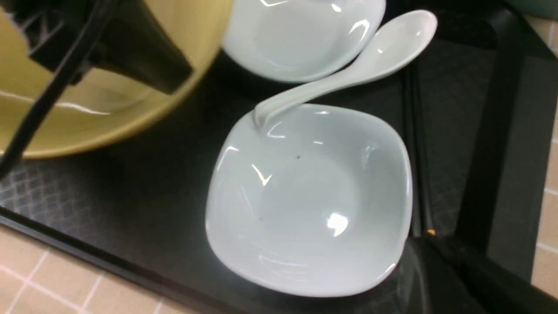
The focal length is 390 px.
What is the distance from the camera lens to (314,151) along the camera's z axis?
279mm

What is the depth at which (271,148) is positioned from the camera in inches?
10.97

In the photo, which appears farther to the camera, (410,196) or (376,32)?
(376,32)

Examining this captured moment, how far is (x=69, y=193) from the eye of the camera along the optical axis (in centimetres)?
29.5

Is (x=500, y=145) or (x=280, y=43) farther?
(x=280, y=43)

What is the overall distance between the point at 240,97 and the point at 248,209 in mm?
100

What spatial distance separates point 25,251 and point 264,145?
0.610ft

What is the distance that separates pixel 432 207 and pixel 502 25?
16.3cm

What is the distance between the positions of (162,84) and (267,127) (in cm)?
8.0

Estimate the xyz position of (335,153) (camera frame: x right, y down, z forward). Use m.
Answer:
(0.033, -0.007, 0.274)

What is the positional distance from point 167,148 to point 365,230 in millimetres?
160

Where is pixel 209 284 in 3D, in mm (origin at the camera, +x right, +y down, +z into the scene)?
(-50, 78, 256)

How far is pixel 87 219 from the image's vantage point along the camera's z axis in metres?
0.285

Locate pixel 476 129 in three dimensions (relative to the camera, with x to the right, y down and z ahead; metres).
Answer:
(0.135, -0.025, 0.285)

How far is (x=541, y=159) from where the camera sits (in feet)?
0.785

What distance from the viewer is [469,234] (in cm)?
24.2

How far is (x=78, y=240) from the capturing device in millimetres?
277

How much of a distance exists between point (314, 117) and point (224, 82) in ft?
0.307

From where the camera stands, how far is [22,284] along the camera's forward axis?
0.272 m

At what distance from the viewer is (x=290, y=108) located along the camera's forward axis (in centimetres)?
27.4
